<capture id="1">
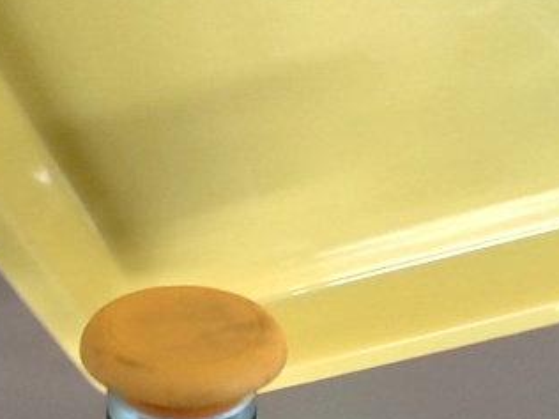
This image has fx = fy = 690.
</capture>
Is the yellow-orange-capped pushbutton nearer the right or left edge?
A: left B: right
A: left

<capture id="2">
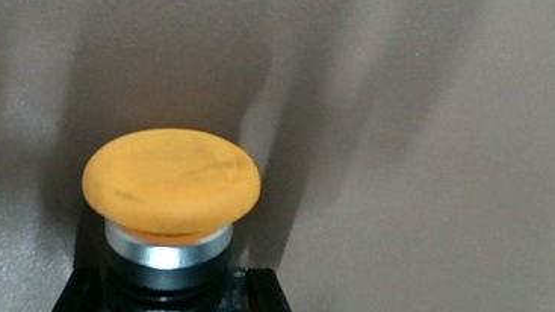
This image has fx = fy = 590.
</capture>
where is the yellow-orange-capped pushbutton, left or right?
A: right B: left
B: left

